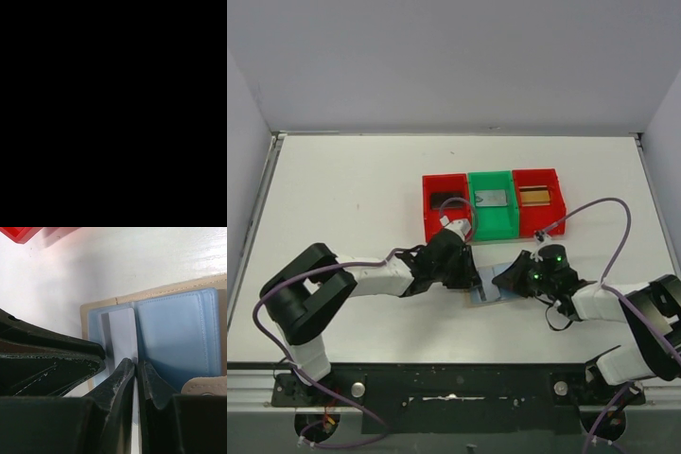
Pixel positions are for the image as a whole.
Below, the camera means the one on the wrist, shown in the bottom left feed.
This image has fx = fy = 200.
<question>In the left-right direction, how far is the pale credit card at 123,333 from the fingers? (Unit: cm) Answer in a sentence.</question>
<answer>With respect to the gripper tips, the lateral displacement of the pale credit card at 123,333 is 1.1 cm left.</answer>
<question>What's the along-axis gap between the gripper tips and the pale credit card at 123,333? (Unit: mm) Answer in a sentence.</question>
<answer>The axial distance from the jaws to the pale credit card at 123,333 is 26 mm.</answer>
